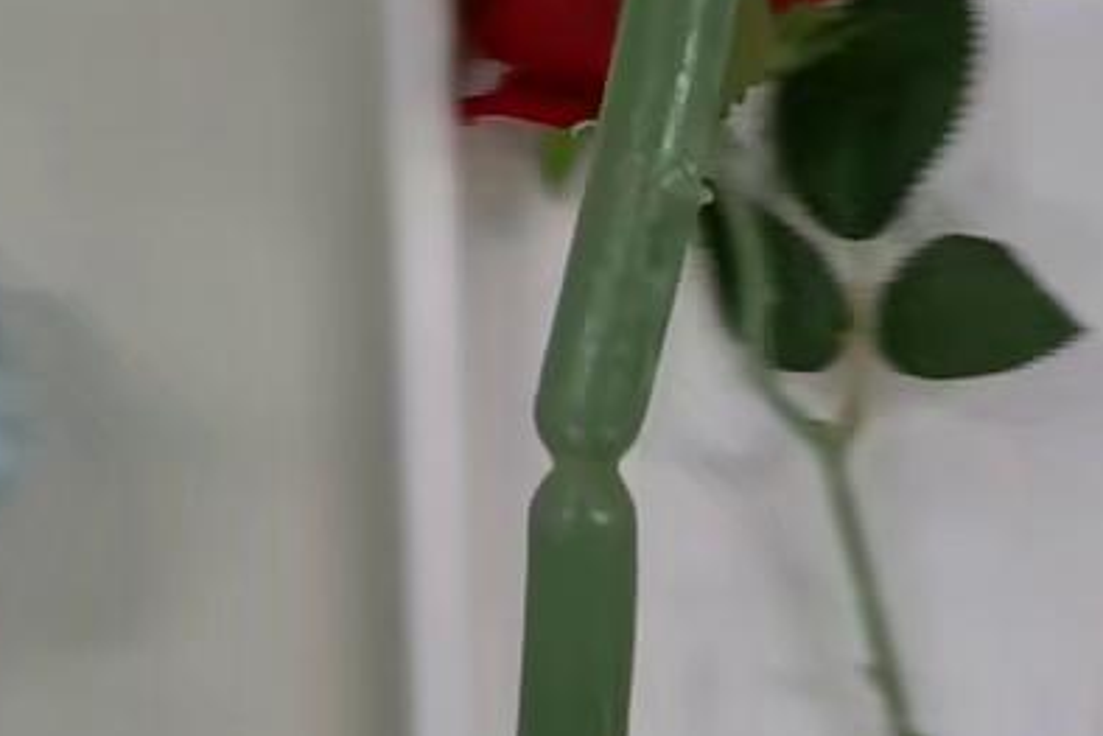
### Should a planner that only sees the left half of the picture be able to grasp the broad green leaf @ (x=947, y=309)?
no

### If the broad green leaf were dragged vertically to the bottom of the photo, would the bottom-left quarter contain it?
no

